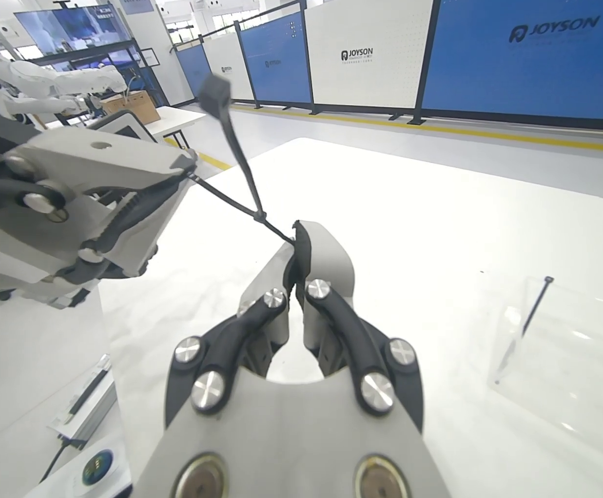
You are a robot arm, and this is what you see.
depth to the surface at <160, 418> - 7.8 inches
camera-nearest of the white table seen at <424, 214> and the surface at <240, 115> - the white table seen at <424, 214>
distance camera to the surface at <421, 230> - 12.0 inches
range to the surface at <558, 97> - 56.1 inches
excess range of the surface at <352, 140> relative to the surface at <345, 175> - 64.0 inches
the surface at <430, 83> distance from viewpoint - 72.6 inches
